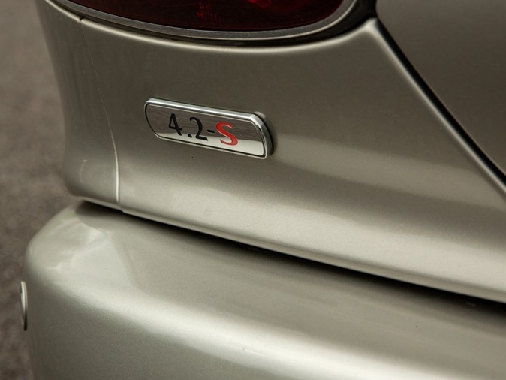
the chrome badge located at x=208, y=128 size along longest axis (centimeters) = 9.9
